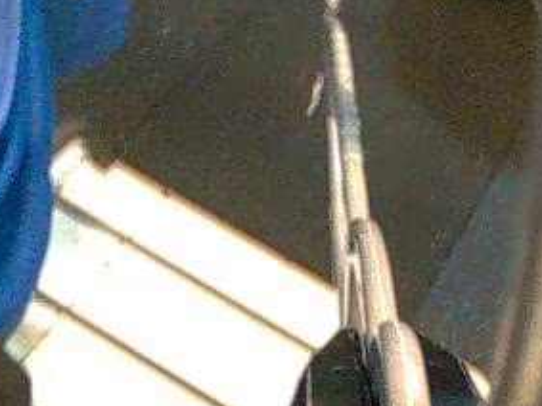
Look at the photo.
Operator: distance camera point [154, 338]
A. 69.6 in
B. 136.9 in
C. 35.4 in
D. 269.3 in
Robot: C.
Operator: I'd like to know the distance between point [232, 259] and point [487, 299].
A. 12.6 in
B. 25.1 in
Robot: A.
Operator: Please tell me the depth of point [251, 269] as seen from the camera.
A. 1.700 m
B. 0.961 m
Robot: B.
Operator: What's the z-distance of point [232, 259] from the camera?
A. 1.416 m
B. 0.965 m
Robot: B.
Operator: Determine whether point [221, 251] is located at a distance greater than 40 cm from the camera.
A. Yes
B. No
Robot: A.
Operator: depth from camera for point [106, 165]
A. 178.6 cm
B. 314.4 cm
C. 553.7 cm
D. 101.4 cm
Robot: D.
